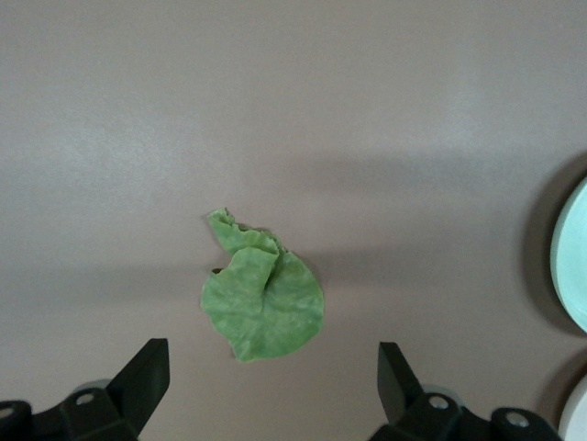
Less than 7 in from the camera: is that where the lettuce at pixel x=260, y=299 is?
no
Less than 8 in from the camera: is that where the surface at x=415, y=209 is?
no
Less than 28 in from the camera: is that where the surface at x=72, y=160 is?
yes
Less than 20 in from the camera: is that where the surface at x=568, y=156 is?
yes
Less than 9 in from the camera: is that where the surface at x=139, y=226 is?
no
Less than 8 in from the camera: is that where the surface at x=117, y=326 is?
no
